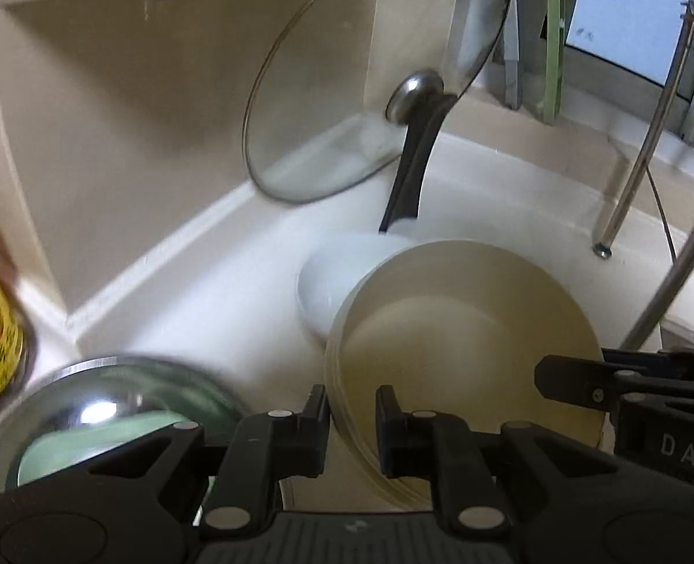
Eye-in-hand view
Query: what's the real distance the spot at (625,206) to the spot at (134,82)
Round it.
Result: Around 53 centimeters, point to point.
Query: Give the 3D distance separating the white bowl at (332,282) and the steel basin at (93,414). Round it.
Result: Somewhere around 20 centimeters.
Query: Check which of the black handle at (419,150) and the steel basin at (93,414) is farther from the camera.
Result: The black handle, I'd say.
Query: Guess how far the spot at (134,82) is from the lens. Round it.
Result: Maybe 23 centimeters.
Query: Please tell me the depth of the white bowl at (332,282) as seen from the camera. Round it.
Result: About 33 centimeters.
